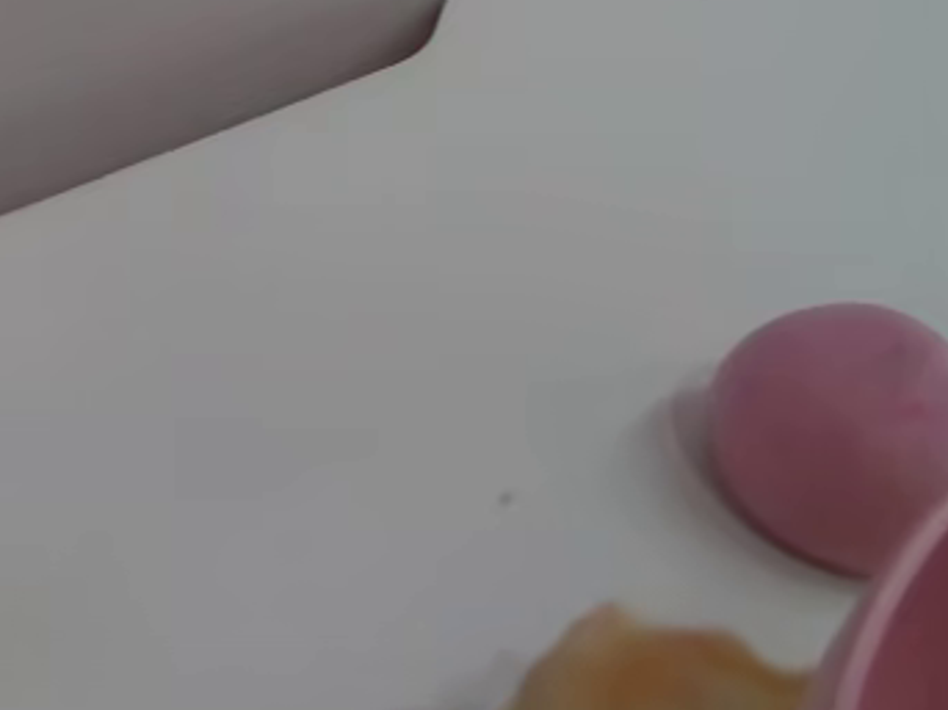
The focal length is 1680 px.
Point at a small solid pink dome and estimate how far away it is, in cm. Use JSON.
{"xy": [849, 415], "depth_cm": 37.6}
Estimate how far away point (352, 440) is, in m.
0.391
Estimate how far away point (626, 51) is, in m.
0.550
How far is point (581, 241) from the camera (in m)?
0.466
